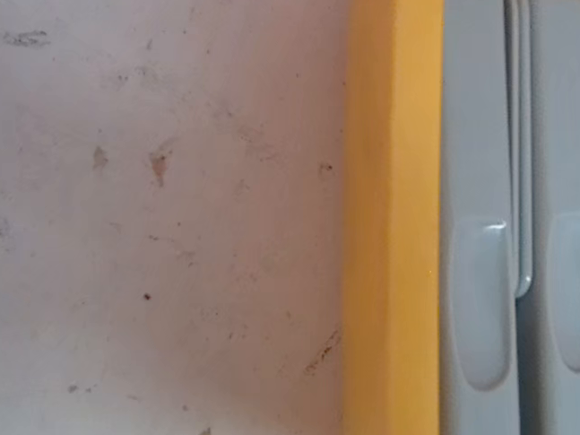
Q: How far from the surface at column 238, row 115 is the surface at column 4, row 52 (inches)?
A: They're about 1.9 in apart.
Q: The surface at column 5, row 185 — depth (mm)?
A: Roughly 138 mm from the viewpoint.
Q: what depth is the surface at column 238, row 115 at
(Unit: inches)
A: About 5.9 in from the camera.
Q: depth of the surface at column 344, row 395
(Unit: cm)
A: About 14.9 cm from the camera.
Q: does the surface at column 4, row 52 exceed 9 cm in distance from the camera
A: Yes
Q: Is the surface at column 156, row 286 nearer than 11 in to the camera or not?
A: Yes
